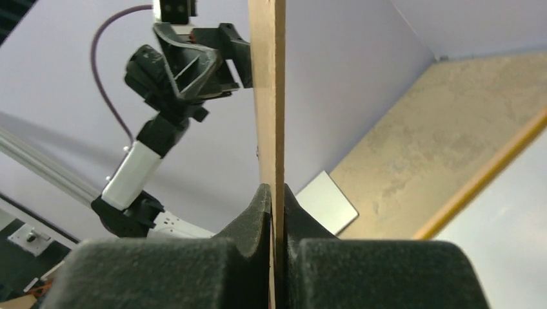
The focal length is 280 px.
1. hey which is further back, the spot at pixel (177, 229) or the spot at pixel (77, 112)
the spot at pixel (77, 112)
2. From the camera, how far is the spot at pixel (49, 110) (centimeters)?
79.2cm
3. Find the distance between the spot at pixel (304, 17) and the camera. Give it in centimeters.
80.5cm
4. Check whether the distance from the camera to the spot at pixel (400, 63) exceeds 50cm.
yes
